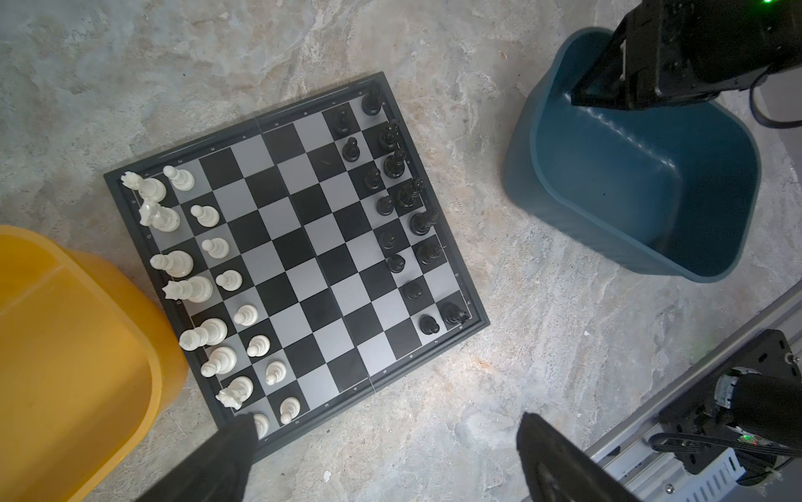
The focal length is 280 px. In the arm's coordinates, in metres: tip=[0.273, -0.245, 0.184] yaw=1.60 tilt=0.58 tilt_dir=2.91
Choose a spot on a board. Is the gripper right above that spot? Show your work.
Board: at (302, 225)
Going straight down, the gripper lands at: (353, 346)
Offset right in the picture: about -0.046 m
Offset up in the picture: about 0.099 m
Picture right, in the arm's axes = (cos(yaw), sin(yaw)) = (cos(1.60), sin(1.60)) = (-0.029, 1.000)
Picture up, in the arm's axes = (-sin(yaw), cos(yaw)) = (-1.000, -0.029)
Move = offset right * picture right + offset up * picture up = -0.046 * (-0.029, 1.000) + 0.099 * (-1.000, -0.029) = (-0.098, -0.049) m
Goal = tip + move = (0.273, -0.245) + (-0.098, -0.049) = (0.175, -0.294) m
Distance to move = sqrt((-0.098)^2 + (-0.049)^2) = 0.110 m
Lined up (within 0.02 m)? 0.110 >= 0.02, so no
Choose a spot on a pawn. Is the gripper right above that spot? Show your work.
Pawn: at (182, 180)
Going straight down, the gripper lands at: (353, 346)
Offset right in the picture: about -0.138 m
Offset up in the picture: about 0.127 m
Picture right, in the arm's axes = (cos(yaw), sin(yaw)) = (cos(1.60), sin(1.60)) = (-0.029, 1.000)
Picture up, in the arm's axes = (-sin(yaw), cos(yaw)) = (-1.000, -0.029)
Move = offset right * picture right + offset up * picture up = -0.138 * (-0.029, 1.000) + 0.127 * (-1.000, -0.029) = (-0.123, -0.142) m
Goal = tip + move = (0.273, -0.245) + (-0.123, -0.142) = (0.150, -0.387) m
Distance to move = sqrt((-0.123)^2 + (-0.142)^2) = 0.188 m
Lined up (within 0.02 m)? 0.188 >= 0.02, so no
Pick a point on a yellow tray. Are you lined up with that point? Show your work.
Yellow tray: at (93, 364)
Going straight down, the gripper lands at: (353, 346)
Offset right in the picture: about -0.213 m
Offset up in the picture: about -0.011 m
Picture right, in the arm's axes = (cos(yaw), sin(yaw)) = (cos(1.60), sin(1.60)) = (-0.029, 1.000)
Picture up, in the arm's axes = (-sin(yaw), cos(yaw)) = (-1.000, -0.029)
Move = offset right * picture right + offset up * picture up = -0.213 * (-0.029, 1.000) + (-0.011) * (-1.000, -0.029) = (0.017, -0.213) m
Goal = tip + move = (0.273, -0.245) + (0.017, -0.213) = (0.290, -0.458) m
Distance to move = sqrt(0.017^2 + (-0.213)^2) = 0.214 m
Lined up (within 0.02 m)? 0.214 >= 0.02, so no
